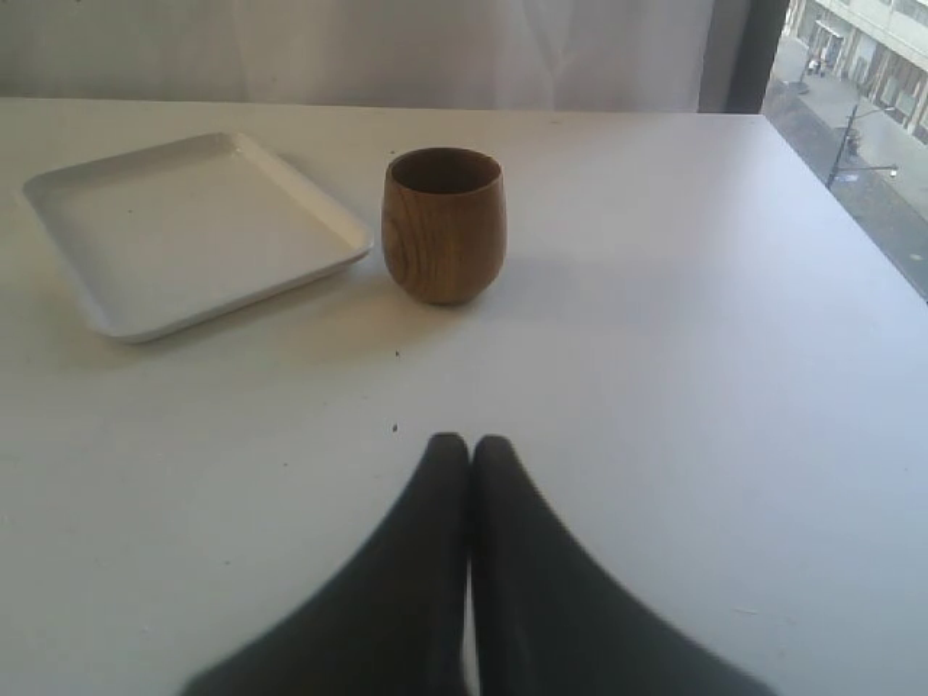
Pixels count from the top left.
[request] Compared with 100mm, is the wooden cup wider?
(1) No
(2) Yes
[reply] 1
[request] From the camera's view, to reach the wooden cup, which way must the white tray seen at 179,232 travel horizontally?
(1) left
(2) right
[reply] 2
